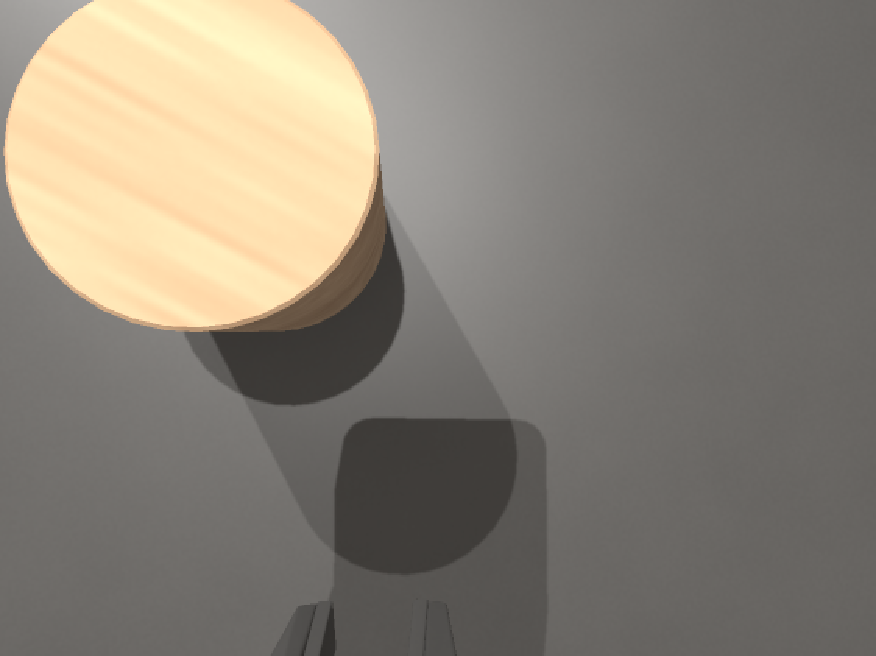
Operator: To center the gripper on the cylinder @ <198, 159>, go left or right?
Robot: left
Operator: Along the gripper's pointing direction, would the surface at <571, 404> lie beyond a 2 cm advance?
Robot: yes
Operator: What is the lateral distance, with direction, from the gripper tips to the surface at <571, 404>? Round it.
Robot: right: 3 cm
